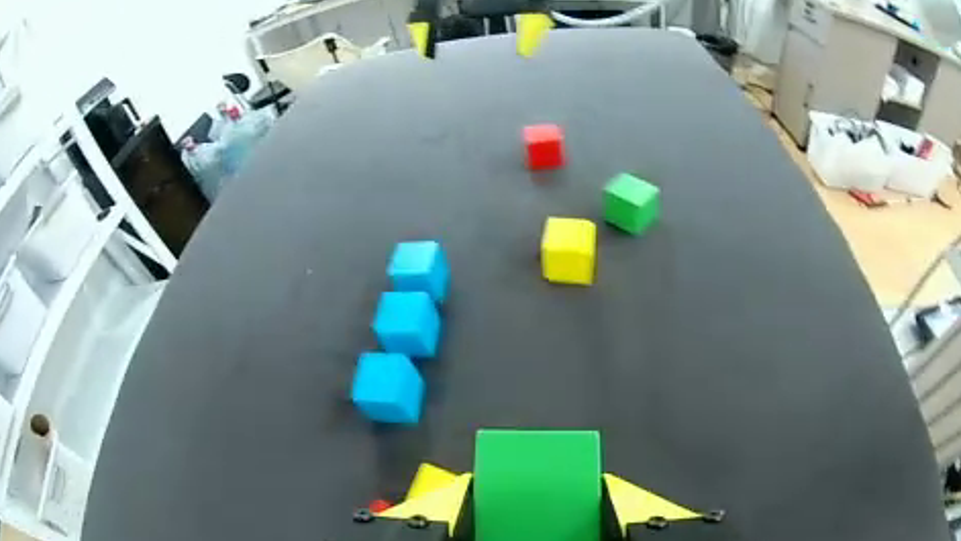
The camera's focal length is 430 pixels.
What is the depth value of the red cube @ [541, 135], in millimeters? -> Roughly 354 millimeters.
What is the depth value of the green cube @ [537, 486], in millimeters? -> Roughly 97 millimeters.
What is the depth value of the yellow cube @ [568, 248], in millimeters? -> Roughly 271 millimeters.
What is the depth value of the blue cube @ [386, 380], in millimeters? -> Roughly 224 millimeters.
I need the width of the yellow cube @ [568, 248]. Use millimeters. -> Roughly 34 millimeters.
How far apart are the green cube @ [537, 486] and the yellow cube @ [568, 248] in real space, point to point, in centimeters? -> Roughly 19.5 centimeters.
